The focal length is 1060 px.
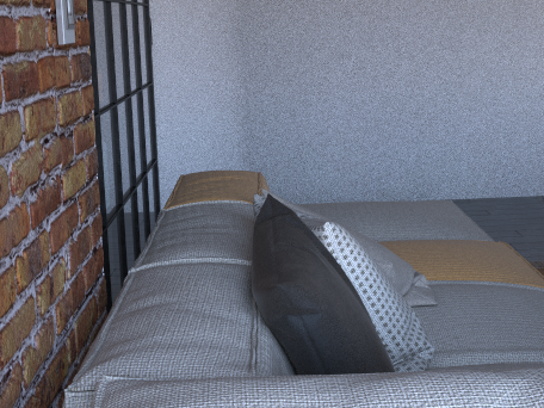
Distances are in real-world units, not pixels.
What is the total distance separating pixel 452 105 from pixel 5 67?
5.04m

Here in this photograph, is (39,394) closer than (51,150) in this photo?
Yes

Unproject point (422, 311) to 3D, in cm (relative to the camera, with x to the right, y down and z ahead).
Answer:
(35, 25, 246)

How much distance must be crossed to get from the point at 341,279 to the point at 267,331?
0.24 meters

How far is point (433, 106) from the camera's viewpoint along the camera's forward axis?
6294 millimetres

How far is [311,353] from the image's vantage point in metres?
1.72

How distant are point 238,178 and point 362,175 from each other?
320cm

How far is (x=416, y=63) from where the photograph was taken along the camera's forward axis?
246 inches

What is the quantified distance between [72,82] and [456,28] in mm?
4551

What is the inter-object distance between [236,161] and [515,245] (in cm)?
194

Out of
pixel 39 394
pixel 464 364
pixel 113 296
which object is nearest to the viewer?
pixel 39 394

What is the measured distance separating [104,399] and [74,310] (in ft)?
1.96

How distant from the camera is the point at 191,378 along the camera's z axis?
4.60 ft

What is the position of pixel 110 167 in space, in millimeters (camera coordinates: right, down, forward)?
(-565, -129, 3823)

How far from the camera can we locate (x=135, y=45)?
185 inches

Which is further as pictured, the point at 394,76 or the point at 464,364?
the point at 394,76

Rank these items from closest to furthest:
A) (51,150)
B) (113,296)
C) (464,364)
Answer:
(51,150)
(464,364)
(113,296)

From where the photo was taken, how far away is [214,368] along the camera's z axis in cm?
148

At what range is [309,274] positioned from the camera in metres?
1.77

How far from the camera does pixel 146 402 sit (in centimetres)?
127

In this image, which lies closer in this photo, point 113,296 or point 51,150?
point 51,150

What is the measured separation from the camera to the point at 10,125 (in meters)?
1.49

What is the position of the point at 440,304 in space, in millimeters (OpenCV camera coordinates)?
(403, 242, 2509)
